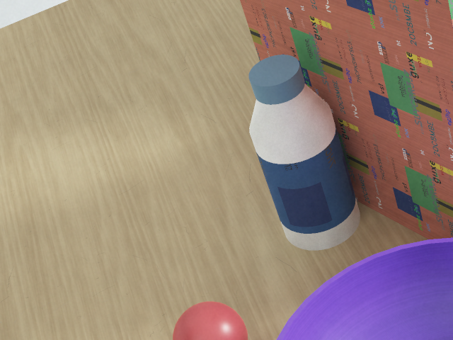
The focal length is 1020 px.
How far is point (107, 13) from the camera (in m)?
0.95
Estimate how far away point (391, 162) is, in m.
0.60
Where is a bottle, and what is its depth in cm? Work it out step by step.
Position in the image: (301, 156)
Opposite edges: (260, 165), (338, 139)
Apparent size = √((338 − 260)² + (165 − 139)²) = 82 px
Physical size ≈ 4.9 cm
Depth = focal length × physical size / apparent size = 1020 × 4.9 / 82 = 61.0 cm
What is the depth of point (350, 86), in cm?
58.0
